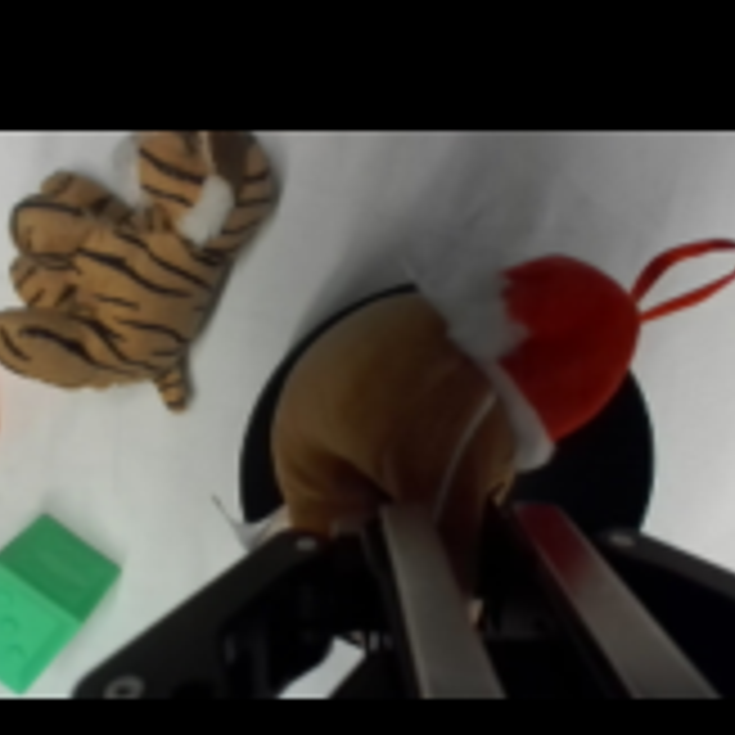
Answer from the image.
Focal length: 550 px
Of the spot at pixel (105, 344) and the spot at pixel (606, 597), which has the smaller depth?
Closer: the spot at pixel (606, 597)
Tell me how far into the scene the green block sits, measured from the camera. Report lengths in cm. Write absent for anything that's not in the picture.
Somewhere near 24.0 centimetres.
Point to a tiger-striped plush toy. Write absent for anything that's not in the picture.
(128, 272)
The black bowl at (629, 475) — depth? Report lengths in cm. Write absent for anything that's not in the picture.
Somewhere near 24.8 centimetres.
